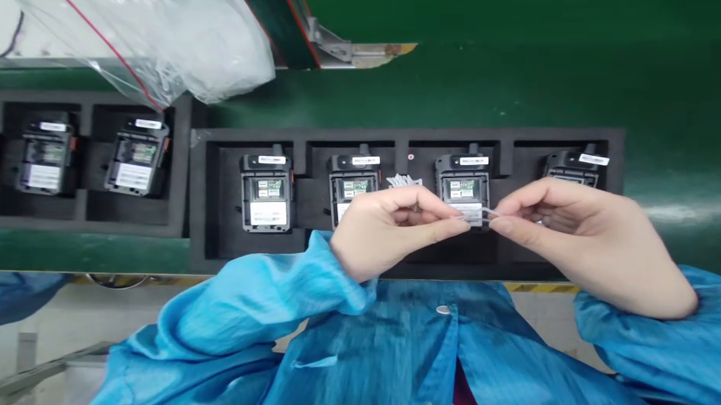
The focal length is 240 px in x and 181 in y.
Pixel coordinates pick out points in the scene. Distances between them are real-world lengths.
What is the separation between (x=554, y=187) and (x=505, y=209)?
0.033 m

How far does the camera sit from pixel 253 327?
18.8 centimetres

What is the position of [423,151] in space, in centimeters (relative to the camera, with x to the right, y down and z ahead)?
(7.7, -7.9, 30.2)

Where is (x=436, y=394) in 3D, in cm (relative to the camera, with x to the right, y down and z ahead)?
(5.3, 17.8, 13.8)

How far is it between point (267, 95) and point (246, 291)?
1.112ft

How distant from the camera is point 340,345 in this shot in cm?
20.3

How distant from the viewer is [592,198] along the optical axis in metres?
0.128

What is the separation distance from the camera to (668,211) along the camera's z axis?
0.258 meters

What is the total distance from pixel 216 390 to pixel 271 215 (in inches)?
8.27

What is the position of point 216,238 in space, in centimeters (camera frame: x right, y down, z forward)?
(-18.0, 6.3, 32.2)

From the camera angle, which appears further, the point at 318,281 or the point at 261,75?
the point at 261,75

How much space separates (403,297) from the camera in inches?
11.41

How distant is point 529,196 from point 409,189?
0.261 ft

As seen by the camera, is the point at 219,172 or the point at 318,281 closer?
the point at 318,281

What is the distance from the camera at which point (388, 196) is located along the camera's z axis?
174 mm

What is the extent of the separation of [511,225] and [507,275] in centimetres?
18.1

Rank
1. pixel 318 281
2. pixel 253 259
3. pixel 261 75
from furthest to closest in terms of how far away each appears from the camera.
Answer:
1. pixel 261 75
2. pixel 253 259
3. pixel 318 281

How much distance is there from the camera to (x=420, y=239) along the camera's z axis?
0.165m

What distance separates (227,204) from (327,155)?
0.486 feet

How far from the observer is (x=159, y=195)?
0.336m

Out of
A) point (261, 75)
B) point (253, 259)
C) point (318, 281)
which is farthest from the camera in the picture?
point (261, 75)

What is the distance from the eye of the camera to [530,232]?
0.139 meters
